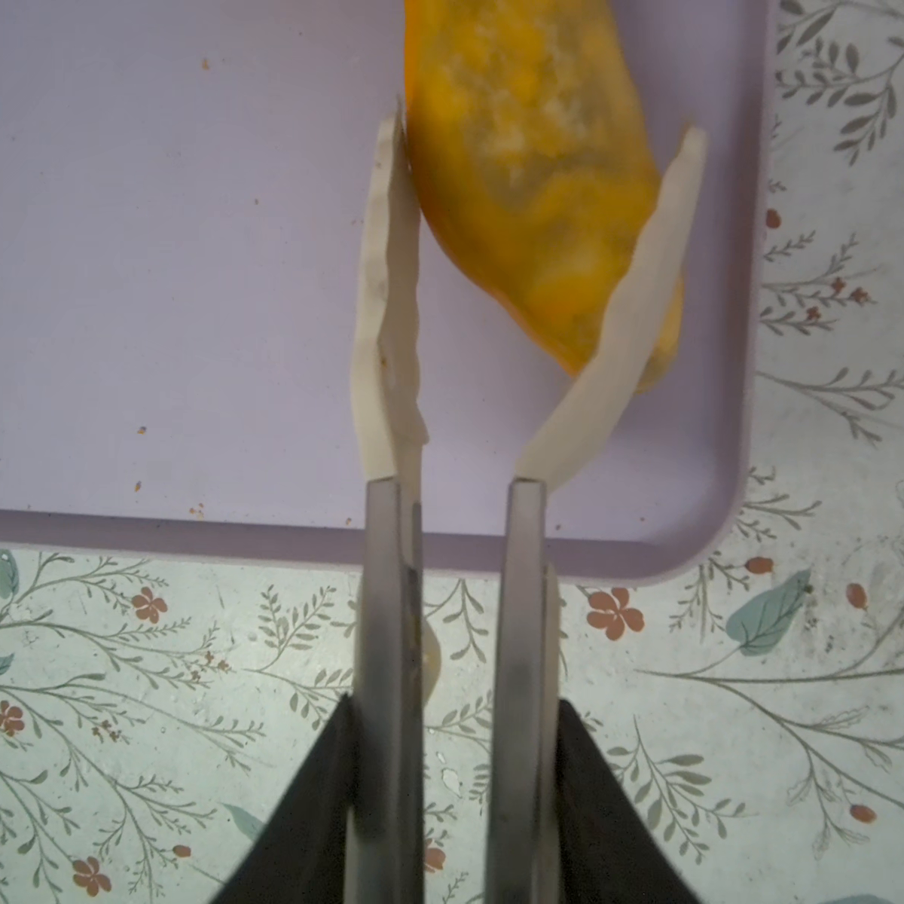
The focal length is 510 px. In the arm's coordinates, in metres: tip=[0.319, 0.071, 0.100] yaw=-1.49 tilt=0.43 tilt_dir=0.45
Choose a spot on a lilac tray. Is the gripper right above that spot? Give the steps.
Lilac tray: at (50, 273)
Spot straight below the gripper: (450, 729)
Gap right in the image: about -0.166 m
Gap up in the image: about 0.102 m
Image right, in the arm's axes = (cos(yaw), sin(yaw)) = (cos(-1.49), sin(-1.49)) = (0.081, -0.997)
Image up, in the arm's axes = (-sin(yaw), cos(yaw)) = (0.997, 0.081)
Move = gap right * image right + gap up * image up = -0.166 * (0.081, -0.997) + 0.102 * (0.997, 0.081) = (0.088, 0.174) m
Target = tip + move = (0.319, 0.071) + (0.088, 0.174) = (0.407, 0.245) m
Length of the move = sqrt(0.088^2 + 0.174^2) = 0.195 m
Lined up (within 0.02 m)? 0.195 >= 0.02, so no
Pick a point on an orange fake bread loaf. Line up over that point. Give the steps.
Orange fake bread loaf: at (527, 172)
Spot straight below the gripper: (450, 729)
Gap right in the image: about 0.012 m
Gap up in the image: about 0.104 m
Image right, in the arm's axes = (cos(yaw), sin(yaw)) = (cos(-1.49), sin(-1.49)) = (0.081, -0.997)
Image up, in the arm's axes = (-sin(yaw), cos(yaw)) = (0.997, 0.081)
Move = gap right * image right + gap up * image up = 0.012 * (0.081, -0.997) + 0.104 * (0.997, 0.081) = (0.105, -0.004) m
Target = tip + move = (0.319, 0.071) + (0.105, -0.004) = (0.424, 0.067) m
Length of the move = sqrt(0.105^2 + (-0.004)^2) = 0.105 m
Lined up already (within 0.02 m)? 0.105 >= 0.02, so no
